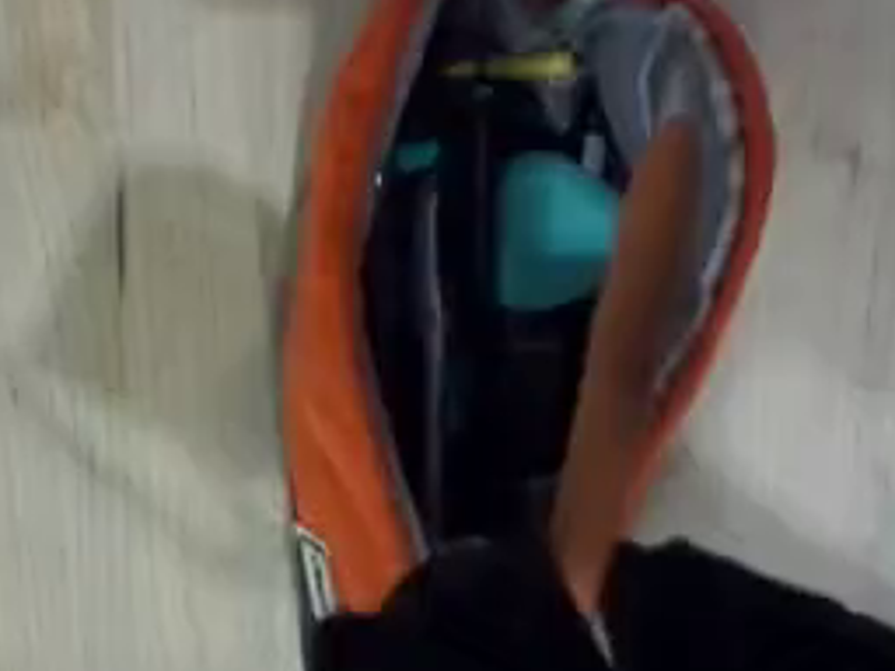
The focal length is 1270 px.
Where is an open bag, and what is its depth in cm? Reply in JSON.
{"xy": [526, 249], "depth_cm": 34.1}
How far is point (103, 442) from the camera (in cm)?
39.0
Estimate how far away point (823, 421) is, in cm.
38.1
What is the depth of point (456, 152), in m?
0.34
